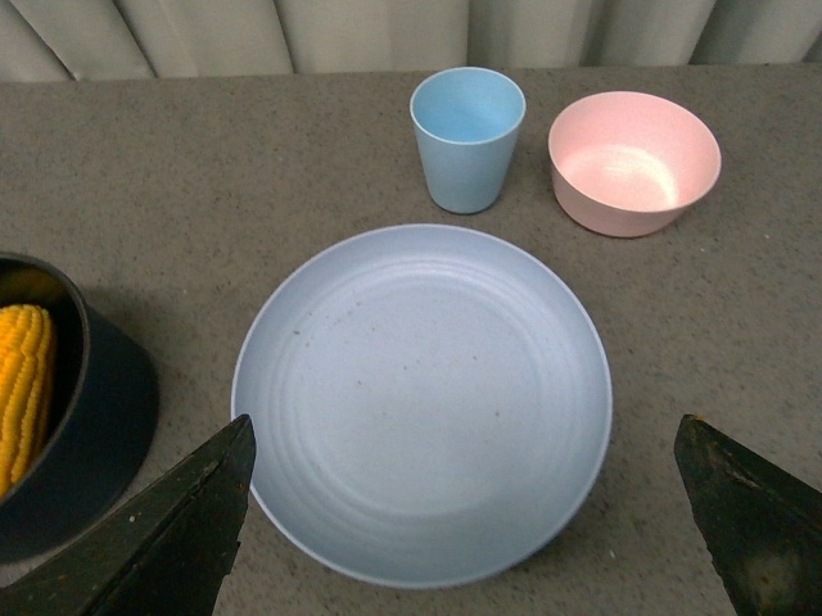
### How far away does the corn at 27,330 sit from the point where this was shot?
roughly 0.322 m

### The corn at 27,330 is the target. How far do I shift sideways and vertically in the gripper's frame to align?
0.253 m left / 0.101 m down

